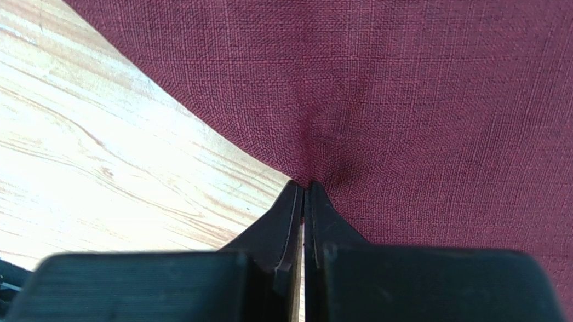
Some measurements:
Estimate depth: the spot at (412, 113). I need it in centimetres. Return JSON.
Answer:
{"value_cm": 13.3}
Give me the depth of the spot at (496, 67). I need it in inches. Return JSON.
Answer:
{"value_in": 4.9}
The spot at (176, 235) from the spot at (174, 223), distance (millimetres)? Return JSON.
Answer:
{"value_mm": 7}
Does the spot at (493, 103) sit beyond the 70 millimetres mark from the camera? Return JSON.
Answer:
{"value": true}
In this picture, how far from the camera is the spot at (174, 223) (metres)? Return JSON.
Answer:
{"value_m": 0.168}
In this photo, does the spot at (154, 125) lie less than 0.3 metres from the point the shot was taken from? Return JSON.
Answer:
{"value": true}
